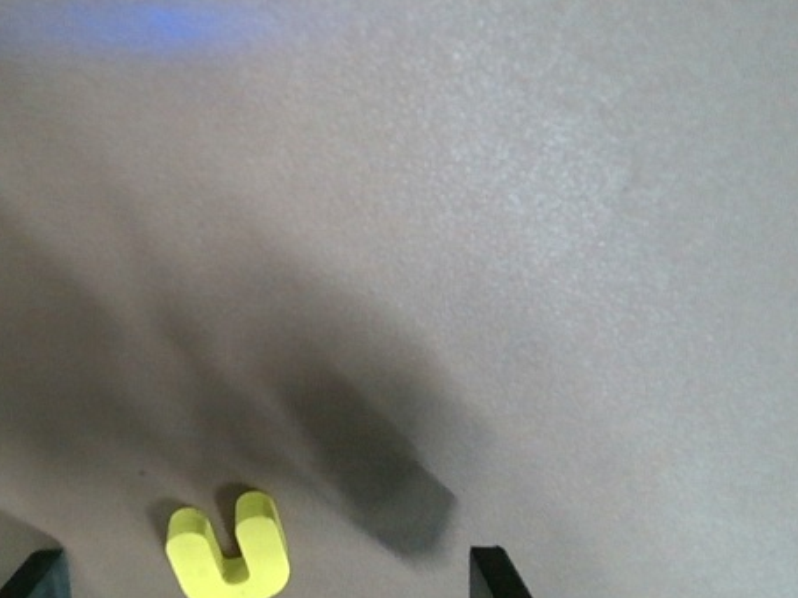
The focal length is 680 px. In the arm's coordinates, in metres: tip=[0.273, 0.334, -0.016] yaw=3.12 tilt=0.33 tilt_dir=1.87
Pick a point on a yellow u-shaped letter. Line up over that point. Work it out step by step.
Yellow u-shaped letter: at (216, 583)
Where the gripper would land: (271, 556)
Gap right in the picture: about -0.012 m
Gap up in the picture: about 0.012 m, ignoring height (the point only appears below the landing spot because of the viewpoint)
Picture right, in the arm's axes = (cos(yaw), sin(yaw)) = (cos(3.12), sin(3.12)) = (-1.000, 0.022)
Picture up, in the arm's axes = (-sin(yaw), cos(yaw)) = (-0.022, -1.000)
Move = gap right * picture right + gap up * picture up = -0.012 * (-1.000, 0.022) + 0.012 * (-0.022, -1.000) = (0.012, -0.012) m
Target = tip + move = (0.273, 0.334) + (0.012, -0.012) = (0.285, 0.322) m
Distance to move = sqrt(0.012^2 + (-0.012)^2) = 0.017 m
Lined up already (within 0.02 m)? 0.017 < 0.02, so yes
